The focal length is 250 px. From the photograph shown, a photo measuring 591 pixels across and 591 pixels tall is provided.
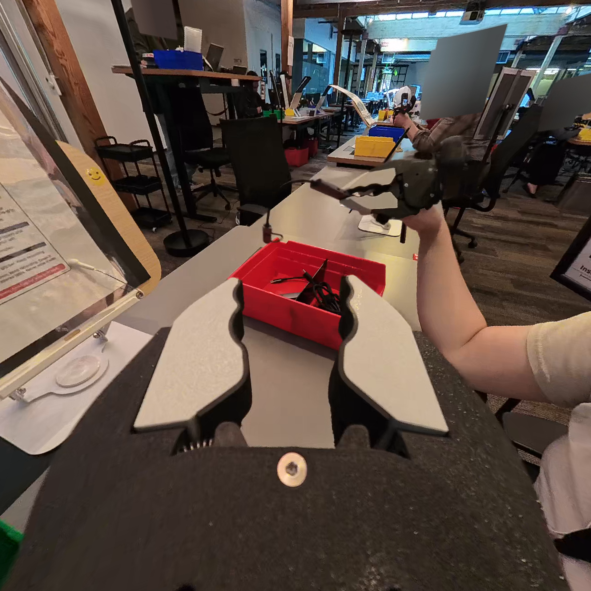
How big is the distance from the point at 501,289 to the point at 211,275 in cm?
213.1

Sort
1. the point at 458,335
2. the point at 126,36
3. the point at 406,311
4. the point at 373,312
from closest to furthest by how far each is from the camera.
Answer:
1. the point at 373,312
2. the point at 458,335
3. the point at 406,311
4. the point at 126,36

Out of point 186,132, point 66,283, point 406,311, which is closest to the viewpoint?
point 66,283

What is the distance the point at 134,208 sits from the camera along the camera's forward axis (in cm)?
263.1

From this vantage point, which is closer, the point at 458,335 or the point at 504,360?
the point at 504,360

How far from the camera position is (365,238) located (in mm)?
956

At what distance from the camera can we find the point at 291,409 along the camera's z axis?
402 mm

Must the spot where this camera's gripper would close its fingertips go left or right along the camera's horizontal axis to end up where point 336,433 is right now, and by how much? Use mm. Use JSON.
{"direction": "right", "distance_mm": 63}

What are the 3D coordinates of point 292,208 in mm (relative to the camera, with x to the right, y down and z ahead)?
(-12, -409, 1167)

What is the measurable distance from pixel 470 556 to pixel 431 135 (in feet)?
7.58

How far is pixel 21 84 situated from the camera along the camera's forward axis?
3025mm

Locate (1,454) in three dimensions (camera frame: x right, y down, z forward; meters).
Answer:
(-0.403, 0.217, 0.340)

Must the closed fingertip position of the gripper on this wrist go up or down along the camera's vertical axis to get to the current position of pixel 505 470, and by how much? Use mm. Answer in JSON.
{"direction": "down", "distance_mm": 46}

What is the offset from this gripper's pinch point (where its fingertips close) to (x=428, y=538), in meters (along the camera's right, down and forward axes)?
(0.023, 0.049, -0.103)

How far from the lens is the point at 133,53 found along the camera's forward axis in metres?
1.40

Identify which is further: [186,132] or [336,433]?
[186,132]

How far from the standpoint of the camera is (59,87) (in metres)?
2.04

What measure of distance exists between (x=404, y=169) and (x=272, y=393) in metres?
0.42

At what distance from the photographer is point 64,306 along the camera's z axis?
32.4cm

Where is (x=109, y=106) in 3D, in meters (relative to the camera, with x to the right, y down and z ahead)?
(-2.927, -2.970, 3.907)

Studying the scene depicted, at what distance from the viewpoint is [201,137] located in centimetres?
272.4

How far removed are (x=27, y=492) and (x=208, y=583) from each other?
1.533 feet

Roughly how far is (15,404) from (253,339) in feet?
1.25

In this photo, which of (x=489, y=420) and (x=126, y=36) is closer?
(x=489, y=420)

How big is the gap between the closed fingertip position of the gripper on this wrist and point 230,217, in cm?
280.0

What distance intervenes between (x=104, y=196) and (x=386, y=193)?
43.5 cm

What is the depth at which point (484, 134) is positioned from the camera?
142.0cm
